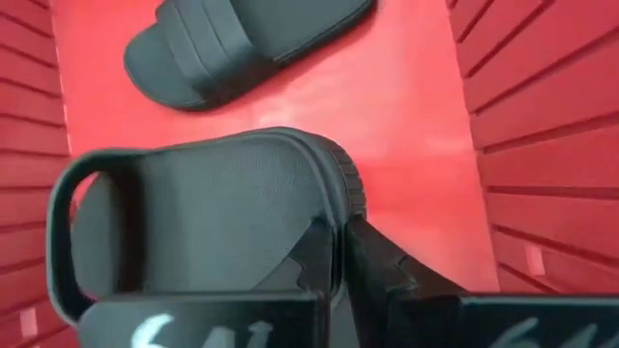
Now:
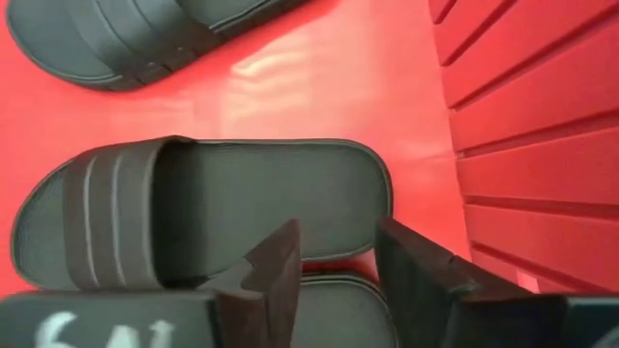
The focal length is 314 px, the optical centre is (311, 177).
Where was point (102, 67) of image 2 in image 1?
[193, 94]
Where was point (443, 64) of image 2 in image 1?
[464, 76]
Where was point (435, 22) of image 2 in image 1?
[457, 42]
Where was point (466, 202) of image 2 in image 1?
[487, 191]
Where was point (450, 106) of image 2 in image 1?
[470, 112]
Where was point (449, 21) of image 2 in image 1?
[469, 41]
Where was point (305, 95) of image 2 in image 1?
[347, 106]
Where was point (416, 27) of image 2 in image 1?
[439, 46]
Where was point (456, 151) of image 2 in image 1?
[477, 149]
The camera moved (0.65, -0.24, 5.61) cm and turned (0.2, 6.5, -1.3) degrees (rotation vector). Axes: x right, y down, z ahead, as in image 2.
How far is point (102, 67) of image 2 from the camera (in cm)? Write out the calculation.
Same point in image 1: (193, 94)
Lens distortion: small
With the camera's turn undone = (193, 94) rotated by (-0.2, -6.5, 1.3) degrees = (153, 88)
Disparity in x = 153 - 102 = 51 px
Pixels from centre = 153 - 311 = -158 px
Depth = (focal length · move right - pixels from centre · move ahead) / disparity = (314 · 0.65 - (-158) · 5.61) / 51 = (204.1 - (-886.38)) / 51 = 1090.48 / 51 = 21.4 cm
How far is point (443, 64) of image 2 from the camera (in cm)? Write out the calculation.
Same point in image 1: (464, 76)
Lens distortion: small
With the camera's turn undone = (464, 76) rotated by (-0.2, -6.5, 1.3) degrees = (424, 85)
Disparity in y = 85 - 64 = 21 px
Pixels from centre = 85 - 177 = -92 px
Depth = (focal length · move down - pixels from centre · move ahead) / disparity = (314 · (-0.24) - (-92) · 5.61) / 21 = (-75.36 - (-516.12)) / 21 = 440.76 / 21 = 21.0 cm
